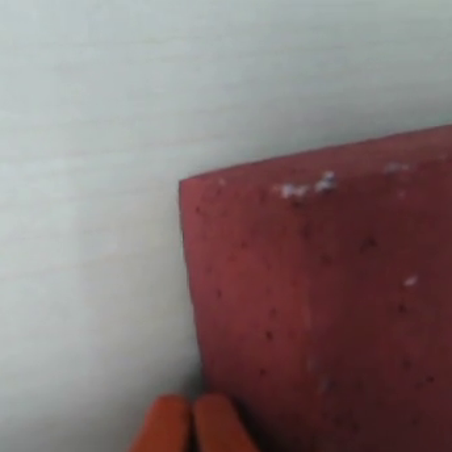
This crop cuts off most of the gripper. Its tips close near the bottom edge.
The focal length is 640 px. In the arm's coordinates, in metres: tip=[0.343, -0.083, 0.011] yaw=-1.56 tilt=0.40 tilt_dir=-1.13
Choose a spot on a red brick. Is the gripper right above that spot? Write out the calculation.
Red brick: pixel (401, 312)
Where the gripper would land: (159, 408)
Offset right in the picture ≈ 0.014 m
Offset up in the picture ≈ 0.033 m
Picture right, in the arm's axes = (cos(yaw), sin(yaw)) = (cos(-1.56), sin(-1.56)) = (0.011, -1.000)
Picture up, in the arm's axes = (-sin(yaw), cos(yaw)) = (1.000, 0.011)
Move = offset right × picture right + offset up × picture up = 0.014 × (0.011, -1.000) + 0.033 × (1.000, 0.011) = (0.033, -0.014) m
Target = tip + move = (0.343, -0.083) + (0.033, -0.014) = (0.376, -0.097) m
Distance to move = √(0.033² + (-0.014)²) = 0.036 m
Lined up (within 0.02 m)? 0.036 ≥ 0.02, so no
